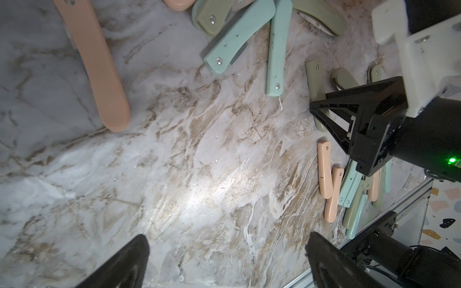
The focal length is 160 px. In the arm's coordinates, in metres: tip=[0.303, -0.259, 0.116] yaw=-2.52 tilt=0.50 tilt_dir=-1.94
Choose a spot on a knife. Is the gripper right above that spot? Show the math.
Knife: pixel (260, 12)
Where the gripper would land: (191, 179)
Error right in the picture ≈ 0.077 m
Error up in the picture ≈ 0.165 m
Picture right, in the arm's axes = (cos(yaw), sin(yaw)) = (cos(-2.52), sin(-2.52)) = (-0.813, -0.582)
Picture up, in the arm's axes = (-sin(yaw), cos(yaw)) = (0.582, -0.813)
Move = error right * picture right + error up * picture up = 0.077 * (-0.813, -0.582) + 0.165 * (0.582, -0.813) = (0.033, -0.179) m
New position = tip + move = (0.303, -0.259) + (0.033, -0.179) = (0.336, -0.438) m
Distance to move = sqrt(0.033^2 + (-0.179)^2) = 0.182 m
Lined up (within 0.02 m)? 0.182 >= 0.02, so no
